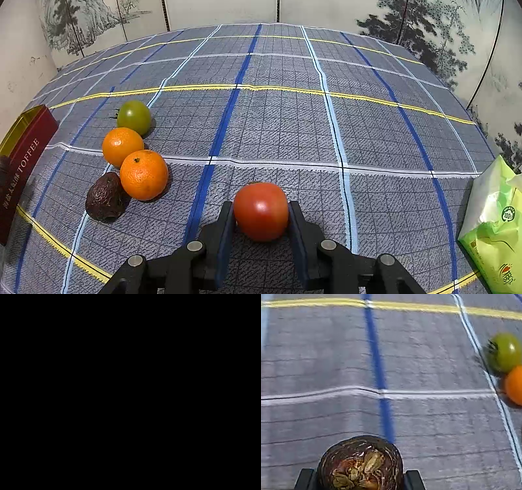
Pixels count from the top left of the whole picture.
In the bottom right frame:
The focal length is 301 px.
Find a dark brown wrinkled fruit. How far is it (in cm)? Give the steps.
Position in the image: (360, 478)
Endpoints: (320, 487), (402, 470)
Size in the image = sqrt((402 - 320)^2 + (487 - 470)^2) = 84 px
Actual size ≈ 3.2 cm
Distance = focal length * actual size / size in the image = 301 * 3.2 / 84 = 11.5 cm
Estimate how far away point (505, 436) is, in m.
0.220
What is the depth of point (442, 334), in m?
0.280
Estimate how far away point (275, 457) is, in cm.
19.4
